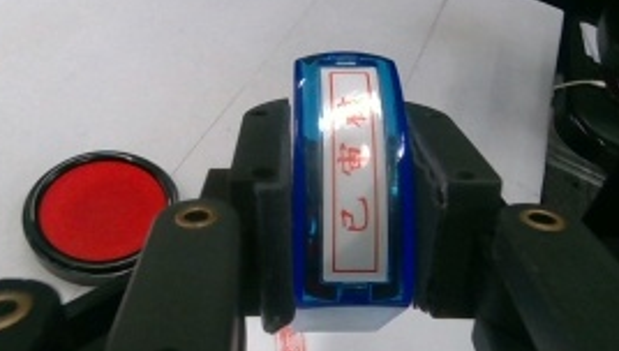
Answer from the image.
When the spot at (377, 174) and the spot at (112, 190) are compared by camera distance, the farther is the spot at (112, 190).
The blue stamp @ (354, 192) has a depth from the camera of 78 millimetres.
Of the two, the spot at (578, 183) and the spot at (363, 86), the farther is the spot at (578, 183).
